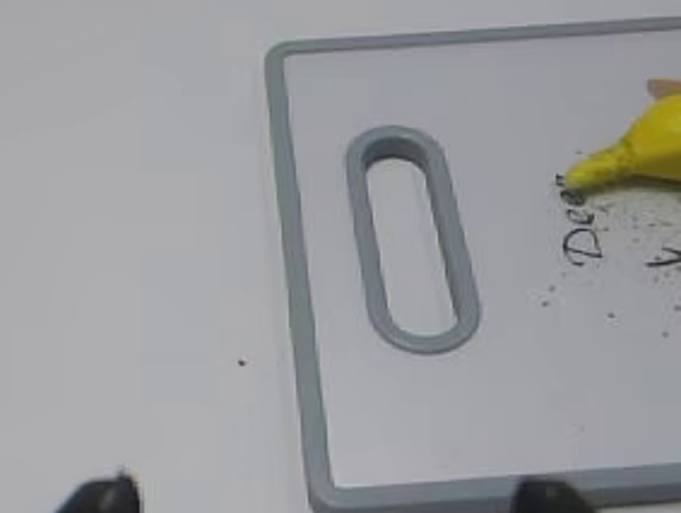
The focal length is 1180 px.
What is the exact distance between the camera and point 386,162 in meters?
0.477

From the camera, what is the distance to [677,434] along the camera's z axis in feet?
1.288

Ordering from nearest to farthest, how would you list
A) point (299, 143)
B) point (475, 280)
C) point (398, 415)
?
point (398, 415) < point (475, 280) < point (299, 143)

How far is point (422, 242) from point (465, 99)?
0.264 ft

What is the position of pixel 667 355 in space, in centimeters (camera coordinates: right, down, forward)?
(11.3, 3.4, 41.3)

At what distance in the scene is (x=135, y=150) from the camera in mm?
485

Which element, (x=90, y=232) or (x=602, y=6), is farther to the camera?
(x=602, y=6)

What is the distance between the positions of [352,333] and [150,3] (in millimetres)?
214

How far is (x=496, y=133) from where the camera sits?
0.484 m

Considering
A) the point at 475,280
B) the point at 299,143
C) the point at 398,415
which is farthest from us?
the point at 299,143

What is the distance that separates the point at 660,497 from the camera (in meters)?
0.383

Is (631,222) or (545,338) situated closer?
(545,338)

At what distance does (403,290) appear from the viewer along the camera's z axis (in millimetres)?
434

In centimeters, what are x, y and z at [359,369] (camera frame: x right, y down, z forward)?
(0.7, 3.9, 40.9)

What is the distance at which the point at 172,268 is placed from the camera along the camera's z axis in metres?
0.444

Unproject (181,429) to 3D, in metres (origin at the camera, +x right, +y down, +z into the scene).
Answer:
(-0.054, 0.059, 0.398)

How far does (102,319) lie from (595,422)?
177mm

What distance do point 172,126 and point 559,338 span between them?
18.6 centimetres

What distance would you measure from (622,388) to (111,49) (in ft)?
0.884

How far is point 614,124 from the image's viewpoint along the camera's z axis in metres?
0.487

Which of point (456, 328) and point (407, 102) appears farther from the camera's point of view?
point (407, 102)

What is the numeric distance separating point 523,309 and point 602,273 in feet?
0.114

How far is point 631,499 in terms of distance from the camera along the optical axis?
383 mm
